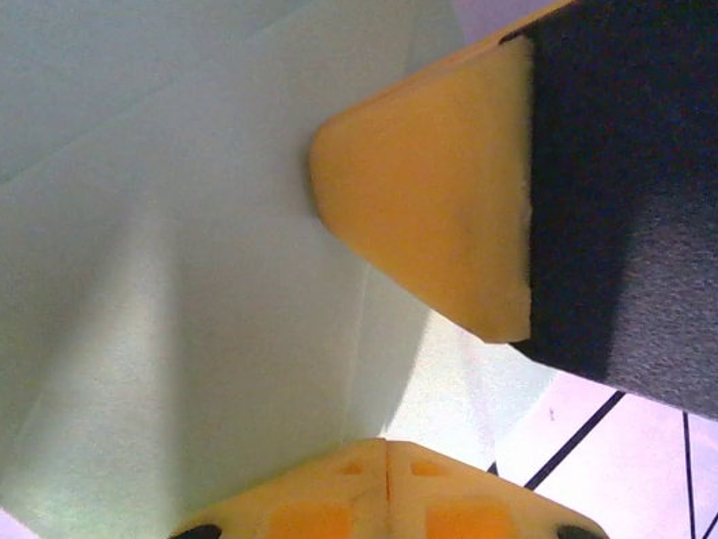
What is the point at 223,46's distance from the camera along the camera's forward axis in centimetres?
7.4

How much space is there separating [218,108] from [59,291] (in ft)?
0.103

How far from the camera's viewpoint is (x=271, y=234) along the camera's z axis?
0.267ft

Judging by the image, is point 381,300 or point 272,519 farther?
point 381,300

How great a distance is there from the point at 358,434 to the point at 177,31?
0.070 m

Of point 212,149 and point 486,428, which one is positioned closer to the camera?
point 212,149

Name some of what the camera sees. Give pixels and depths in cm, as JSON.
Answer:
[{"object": "green paper sheet", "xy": [172, 283], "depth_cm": 7.3}]

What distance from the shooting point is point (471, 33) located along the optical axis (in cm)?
10.3

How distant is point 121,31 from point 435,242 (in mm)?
46

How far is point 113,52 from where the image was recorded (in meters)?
0.066

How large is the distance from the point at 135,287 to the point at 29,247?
0.042 ft

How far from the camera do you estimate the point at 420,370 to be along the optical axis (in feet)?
0.341

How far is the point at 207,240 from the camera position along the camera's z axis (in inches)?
2.98

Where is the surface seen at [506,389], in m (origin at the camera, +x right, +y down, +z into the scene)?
(0.034, 0.027, 0.121)

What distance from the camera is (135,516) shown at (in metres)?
0.073

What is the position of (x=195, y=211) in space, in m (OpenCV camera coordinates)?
(-0.022, -0.008, 0.074)

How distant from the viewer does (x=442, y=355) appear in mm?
107

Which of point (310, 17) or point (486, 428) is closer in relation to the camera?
point (310, 17)
